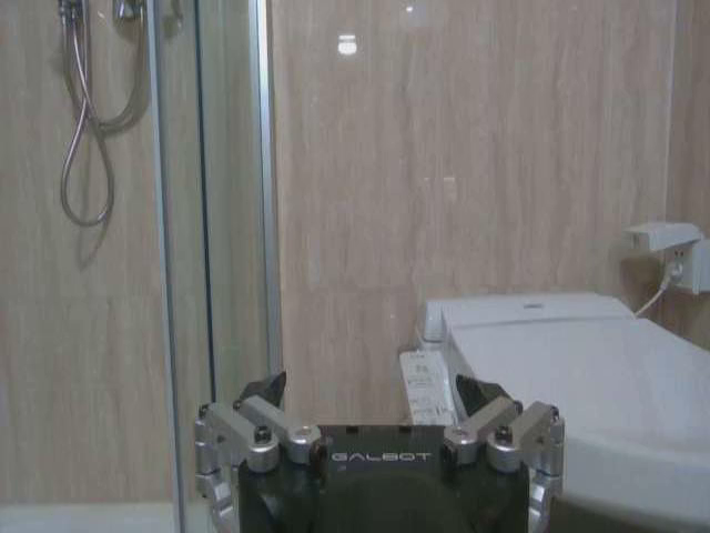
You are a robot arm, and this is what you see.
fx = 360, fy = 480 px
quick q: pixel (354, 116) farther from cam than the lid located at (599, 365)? yep
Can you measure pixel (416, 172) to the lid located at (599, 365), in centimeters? 55.5 centimeters or so.
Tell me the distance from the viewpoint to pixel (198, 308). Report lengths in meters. Maybe 0.550 meters.
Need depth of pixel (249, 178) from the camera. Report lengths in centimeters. 89.6 centimeters from the camera.
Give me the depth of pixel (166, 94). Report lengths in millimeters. Depth: 532 millimeters.
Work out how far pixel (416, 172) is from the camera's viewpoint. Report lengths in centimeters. Close to 97.5 centimeters.
